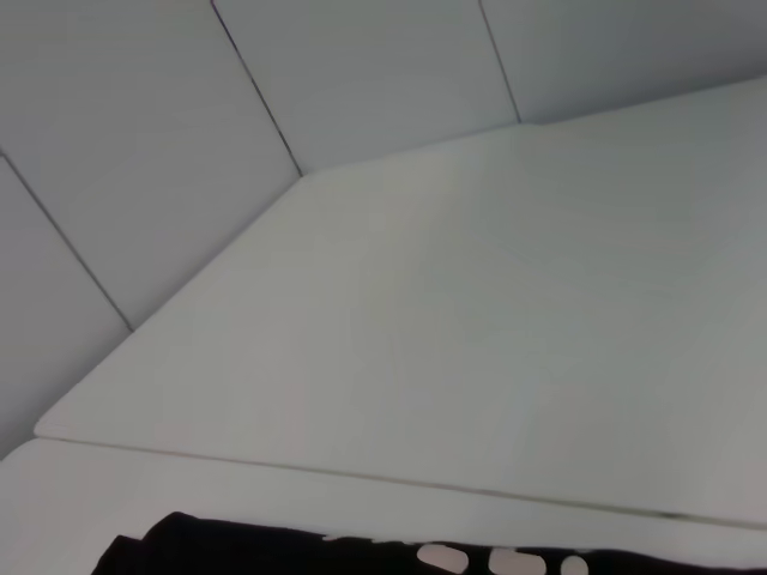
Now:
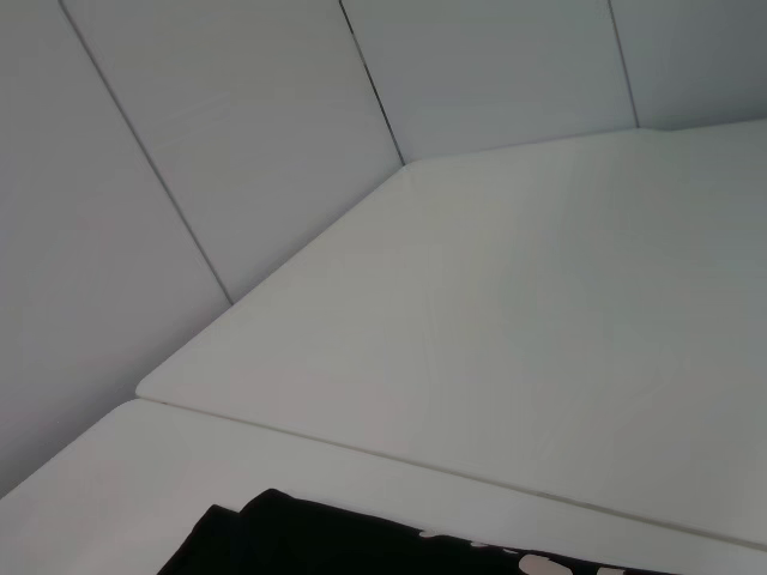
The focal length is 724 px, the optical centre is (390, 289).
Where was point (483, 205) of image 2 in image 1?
[379, 209]
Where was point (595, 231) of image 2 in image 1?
[483, 226]
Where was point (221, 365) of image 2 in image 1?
[122, 395]
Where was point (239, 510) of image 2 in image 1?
[142, 537]
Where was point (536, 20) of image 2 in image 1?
[413, 26]
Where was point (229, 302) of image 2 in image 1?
[129, 329]
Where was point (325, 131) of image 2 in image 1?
[216, 147]
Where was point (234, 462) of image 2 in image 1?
[137, 492]
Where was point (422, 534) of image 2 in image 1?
[325, 539]
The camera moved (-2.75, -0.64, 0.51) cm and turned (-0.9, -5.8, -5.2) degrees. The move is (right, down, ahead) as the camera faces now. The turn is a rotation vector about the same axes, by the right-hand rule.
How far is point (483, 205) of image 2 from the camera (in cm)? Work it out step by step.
Match in image 1: (379, 209)
Lens distortion: small
Corrected for the turn = (379, 209) rotated by (0.9, 5.8, 5.2) degrees = (460, 200)
Disparity in x = 460 - 483 = -23 px
Pixels from centre = 460 - 390 = 70 px
Depth = (focal length * move right - pixels from centre * move ahead) / disparity = (724 * (-2.75) - 70 * 0.51) / (-23) = (-1991 - 35.7) / (-23) = -2026.7 / (-23) = 88.1 cm
